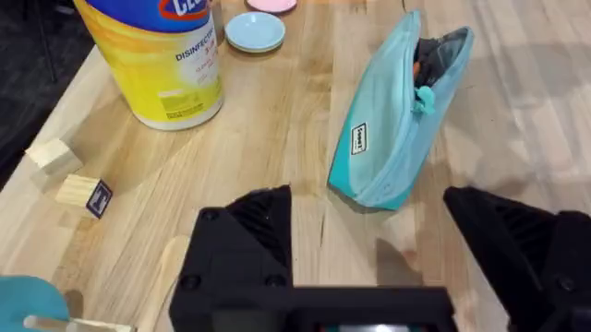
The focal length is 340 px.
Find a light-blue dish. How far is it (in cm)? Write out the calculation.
Pixel: (255, 29)
Edge pixels: (225, 32), (284, 32)
Size in the image = 284 − 225 = 59 px
Real size ≈ 7.8 cm
Depth = focal length × real size / size in the image = 340 × 7.8 / 59 = 44.9 cm
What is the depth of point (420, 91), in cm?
27.7
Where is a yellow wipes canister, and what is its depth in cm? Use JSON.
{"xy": [152, 33], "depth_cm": 26.9}
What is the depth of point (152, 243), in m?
0.308
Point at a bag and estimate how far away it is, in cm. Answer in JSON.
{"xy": [397, 111], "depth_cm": 28.8}
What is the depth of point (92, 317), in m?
0.274
